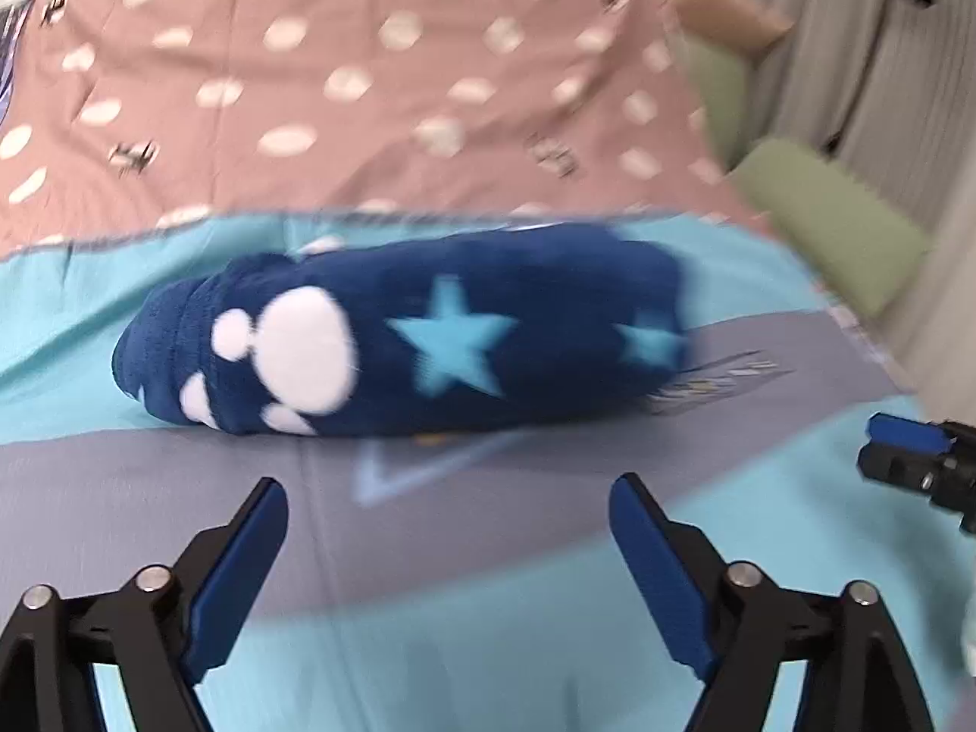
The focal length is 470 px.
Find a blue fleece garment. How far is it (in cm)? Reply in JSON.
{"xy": [405, 350], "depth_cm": 21.9}
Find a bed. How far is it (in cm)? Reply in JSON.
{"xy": [458, 699], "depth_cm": 12.8}
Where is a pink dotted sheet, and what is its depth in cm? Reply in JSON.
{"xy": [337, 70], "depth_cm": 61.5}
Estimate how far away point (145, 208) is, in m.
0.393
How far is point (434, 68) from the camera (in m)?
0.671
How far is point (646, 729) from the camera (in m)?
0.115
